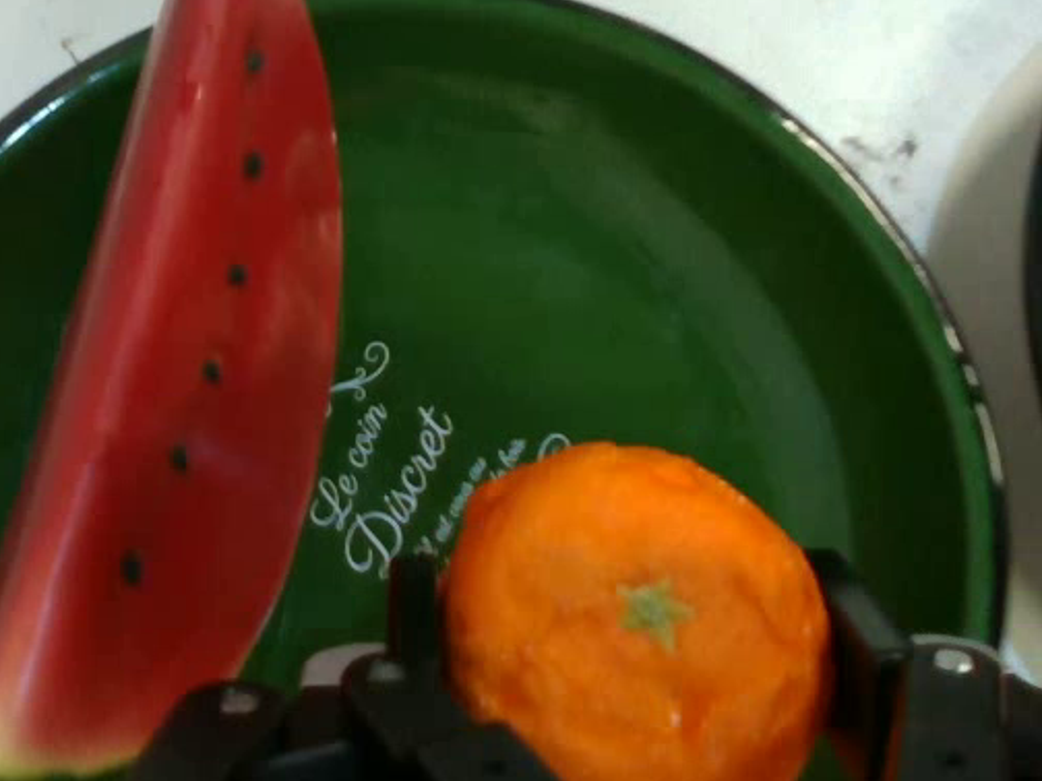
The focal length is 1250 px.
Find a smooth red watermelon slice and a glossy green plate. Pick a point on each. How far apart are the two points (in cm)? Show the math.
Smooth red watermelon slice: at (180, 418), depth ≈ 20.8 cm
Glossy green plate: at (652, 211), depth ≈ 27.6 cm
Gap in the image plane ≈ 10.3 cm
Depth gap = 27.6 − 20.8 = 6.8 cm
Distance = √(gap in the image plane² + depth gap²) = √(10.3² + 6.8²) = 12.3 cm
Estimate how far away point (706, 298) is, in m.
0.271
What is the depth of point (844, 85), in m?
0.300
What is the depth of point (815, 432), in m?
0.259
